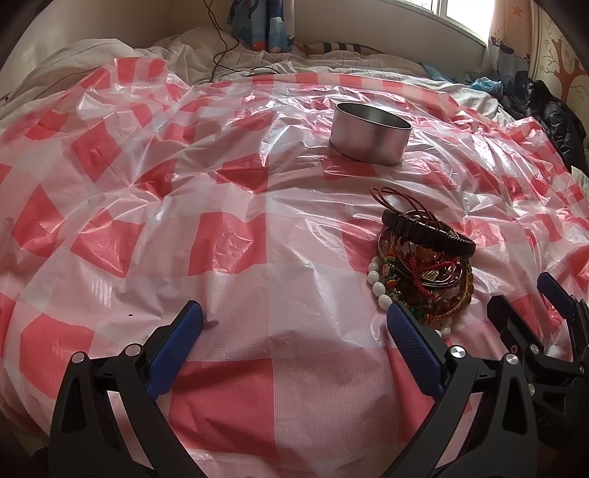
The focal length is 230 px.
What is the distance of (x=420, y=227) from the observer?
0.417 feet

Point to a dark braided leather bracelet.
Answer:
(427,230)

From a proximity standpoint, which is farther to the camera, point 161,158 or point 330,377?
point 161,158

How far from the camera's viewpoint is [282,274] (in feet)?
0.419

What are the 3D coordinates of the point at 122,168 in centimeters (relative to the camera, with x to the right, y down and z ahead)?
(-20.4, -8.6, 20.6)

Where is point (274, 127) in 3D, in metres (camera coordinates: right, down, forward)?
(-0.023, -0.145, 0.267)

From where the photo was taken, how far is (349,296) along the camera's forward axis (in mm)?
124

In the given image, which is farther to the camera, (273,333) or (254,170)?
(254,170)

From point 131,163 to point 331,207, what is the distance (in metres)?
0.245

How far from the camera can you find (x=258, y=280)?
12.6 centimetres

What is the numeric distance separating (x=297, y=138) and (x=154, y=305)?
234 mm

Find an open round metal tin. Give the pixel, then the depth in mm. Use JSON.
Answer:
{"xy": [370, 132], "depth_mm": 213}

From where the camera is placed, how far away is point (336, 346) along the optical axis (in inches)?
4.00

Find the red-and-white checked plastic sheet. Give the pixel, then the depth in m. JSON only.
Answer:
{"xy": [236, 257], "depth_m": 0.140}

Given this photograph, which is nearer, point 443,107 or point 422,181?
point 422,181

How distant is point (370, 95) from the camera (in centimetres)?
41.9

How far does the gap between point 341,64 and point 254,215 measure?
824 mm

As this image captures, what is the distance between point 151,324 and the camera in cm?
11.4

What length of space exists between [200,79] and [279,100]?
18.29 inches

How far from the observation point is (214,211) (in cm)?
17.0
